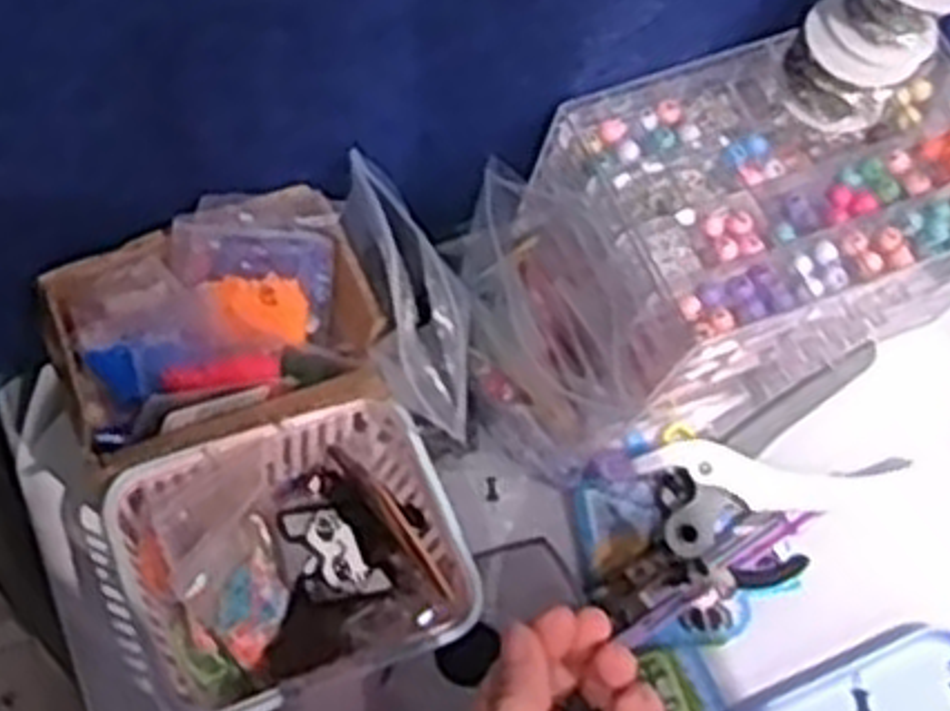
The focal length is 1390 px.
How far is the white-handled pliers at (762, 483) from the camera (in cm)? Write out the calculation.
Opposite edges: (634, 464), (879, 351)
Actual size across the view ≈ 14.4 cm
Size in pixels = √((879 - 634)² + (464 - 351)²) = 270 px
Depth = focal length · actual size / size in pixels = 1390 · 14.4 / 270 = 74.1 cm
